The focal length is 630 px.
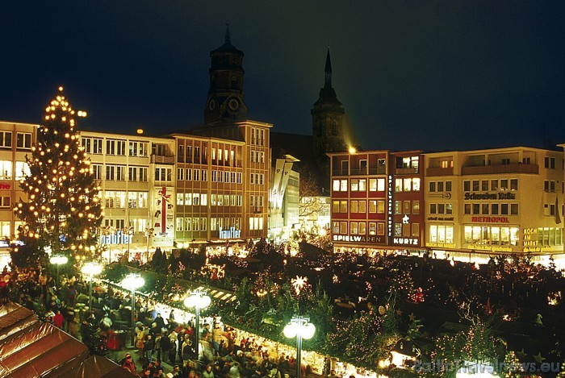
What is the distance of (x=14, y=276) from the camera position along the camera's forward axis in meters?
26.6

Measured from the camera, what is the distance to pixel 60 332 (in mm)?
14211

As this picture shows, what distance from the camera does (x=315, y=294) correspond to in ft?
73.0

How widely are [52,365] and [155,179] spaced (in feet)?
125

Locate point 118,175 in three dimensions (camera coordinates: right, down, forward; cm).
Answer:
(-1269, -106, 4859)

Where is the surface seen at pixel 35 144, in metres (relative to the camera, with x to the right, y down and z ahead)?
(-12.31, -2.21, 31.31)

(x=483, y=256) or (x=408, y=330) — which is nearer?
(x=408, y=330)

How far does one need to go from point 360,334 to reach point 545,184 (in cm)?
3612

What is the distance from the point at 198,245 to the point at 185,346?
33553mm

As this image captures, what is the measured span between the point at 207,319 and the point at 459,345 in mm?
9900

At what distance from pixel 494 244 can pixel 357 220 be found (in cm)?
1229

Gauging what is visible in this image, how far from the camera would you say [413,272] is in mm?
31188

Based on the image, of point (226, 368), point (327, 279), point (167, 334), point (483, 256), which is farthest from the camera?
point (483, 256)

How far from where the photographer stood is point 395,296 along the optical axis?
21.7m

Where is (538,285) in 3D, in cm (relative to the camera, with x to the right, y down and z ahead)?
(1060, 401, 2602)

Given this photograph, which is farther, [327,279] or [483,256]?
[483,256]

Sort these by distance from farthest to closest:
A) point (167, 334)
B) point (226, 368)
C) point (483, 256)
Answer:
point (483, 256)
point (167, 334)
point (226, 368)

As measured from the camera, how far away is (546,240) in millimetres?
48312

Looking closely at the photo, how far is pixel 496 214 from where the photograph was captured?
48250 mm

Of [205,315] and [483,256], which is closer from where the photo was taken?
[205,315]

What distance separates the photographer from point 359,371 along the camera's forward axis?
55.5ft

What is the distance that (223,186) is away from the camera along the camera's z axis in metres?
56.2

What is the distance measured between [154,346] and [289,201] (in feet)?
191
